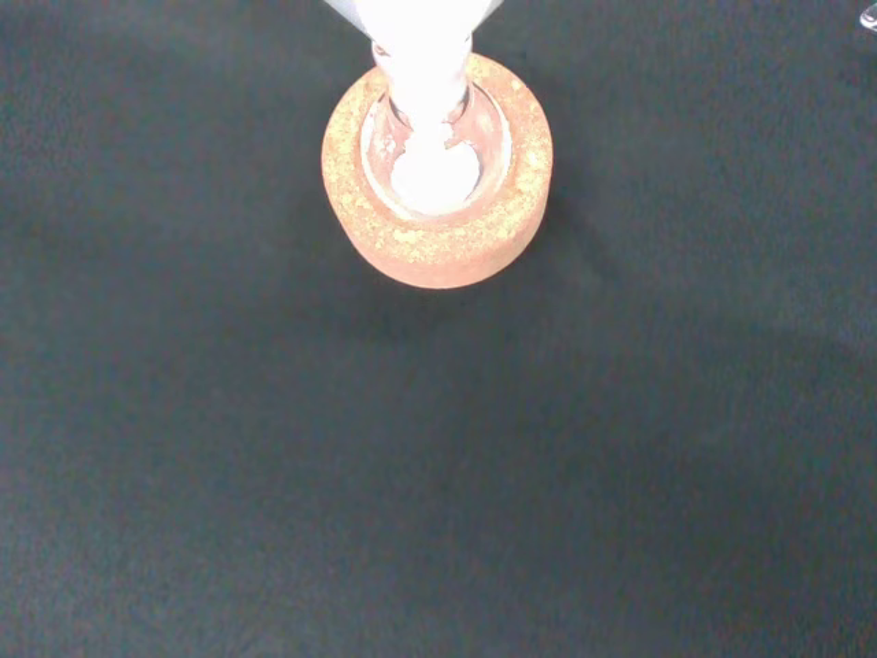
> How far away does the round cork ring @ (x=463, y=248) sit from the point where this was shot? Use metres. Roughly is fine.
0.27 m.
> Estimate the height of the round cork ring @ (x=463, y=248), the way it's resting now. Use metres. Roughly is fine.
0.03 m.
